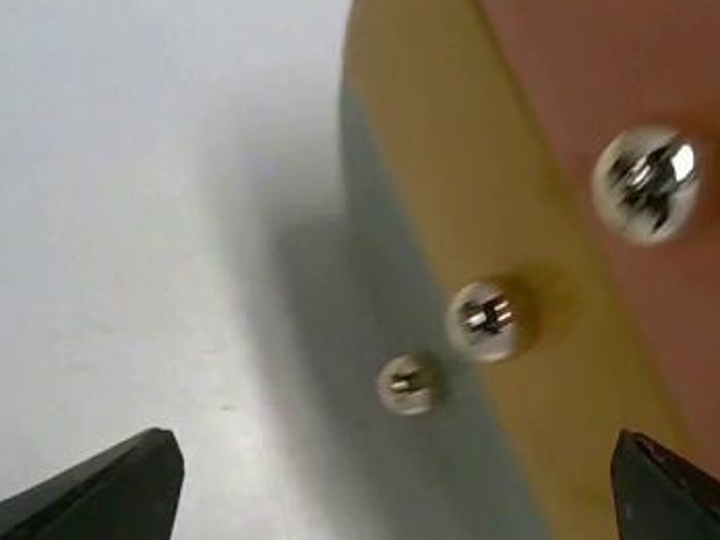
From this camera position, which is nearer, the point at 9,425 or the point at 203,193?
the point at 9,425

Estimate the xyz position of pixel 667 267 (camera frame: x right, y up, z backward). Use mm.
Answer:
(59, 0, -151)

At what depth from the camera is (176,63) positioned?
371 mm

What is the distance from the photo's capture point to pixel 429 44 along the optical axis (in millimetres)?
212

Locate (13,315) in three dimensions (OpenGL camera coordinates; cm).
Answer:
(-13.0, -1.8, -31.6)

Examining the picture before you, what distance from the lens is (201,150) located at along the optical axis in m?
0.358

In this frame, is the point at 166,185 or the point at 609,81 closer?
the point at 609,81

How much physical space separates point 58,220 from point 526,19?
225 mm

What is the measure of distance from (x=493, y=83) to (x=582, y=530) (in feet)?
0.383

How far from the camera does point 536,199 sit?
18.6 cm

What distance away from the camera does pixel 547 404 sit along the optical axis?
0.206 m

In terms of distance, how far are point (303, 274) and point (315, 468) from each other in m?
0.082

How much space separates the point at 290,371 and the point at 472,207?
140mm

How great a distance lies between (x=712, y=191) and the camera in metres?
0.134

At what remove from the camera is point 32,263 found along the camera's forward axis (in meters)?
0.325

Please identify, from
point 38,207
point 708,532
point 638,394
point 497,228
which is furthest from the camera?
point 38,207

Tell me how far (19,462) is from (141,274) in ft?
0.277

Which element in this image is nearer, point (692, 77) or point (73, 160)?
point (692, 77)

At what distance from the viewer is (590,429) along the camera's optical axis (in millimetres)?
190

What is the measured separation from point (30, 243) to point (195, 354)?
7.7cm

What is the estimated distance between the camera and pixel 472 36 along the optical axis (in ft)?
0.631

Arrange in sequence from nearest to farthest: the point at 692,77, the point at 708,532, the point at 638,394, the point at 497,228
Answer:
1. the point at 708,532
2. the point at 692,77
3. the point at 638,394
4. the point at 497,228

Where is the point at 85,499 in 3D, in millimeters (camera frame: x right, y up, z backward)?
(-37, -31, -110)
